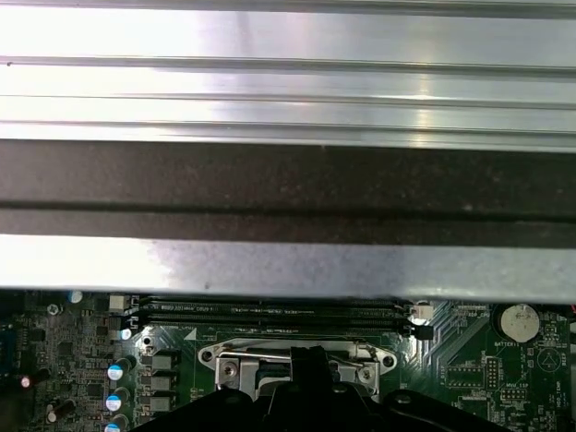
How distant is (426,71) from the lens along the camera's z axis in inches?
8.79

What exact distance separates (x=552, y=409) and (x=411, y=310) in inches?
3.74

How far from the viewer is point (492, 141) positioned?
22.3 cm

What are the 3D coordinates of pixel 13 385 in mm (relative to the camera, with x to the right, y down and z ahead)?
(-139, 86, 182)

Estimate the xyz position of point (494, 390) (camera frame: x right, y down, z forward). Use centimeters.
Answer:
(10.8, 9.1, 18.8)

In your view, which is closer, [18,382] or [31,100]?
[18,382]

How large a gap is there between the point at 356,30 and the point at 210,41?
0.090 metres

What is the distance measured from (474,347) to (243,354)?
12.1cm

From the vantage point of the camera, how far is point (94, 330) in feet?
0.623

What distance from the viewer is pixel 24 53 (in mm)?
221

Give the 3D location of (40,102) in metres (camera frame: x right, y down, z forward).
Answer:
(-0.151, -0.069, 0.220)

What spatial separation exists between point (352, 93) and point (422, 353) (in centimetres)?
15.3

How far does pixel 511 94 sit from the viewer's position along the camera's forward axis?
0.730 ft

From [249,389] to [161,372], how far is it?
0.153ft

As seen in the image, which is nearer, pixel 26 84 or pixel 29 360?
pixel 29 360

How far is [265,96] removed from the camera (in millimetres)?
222

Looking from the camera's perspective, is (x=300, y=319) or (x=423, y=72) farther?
(x=423, y=72)

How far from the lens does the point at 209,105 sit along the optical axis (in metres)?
0.221

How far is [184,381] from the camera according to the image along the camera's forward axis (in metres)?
0.188

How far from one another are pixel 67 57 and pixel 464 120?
0.805 feet

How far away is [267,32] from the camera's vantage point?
222 millimetres
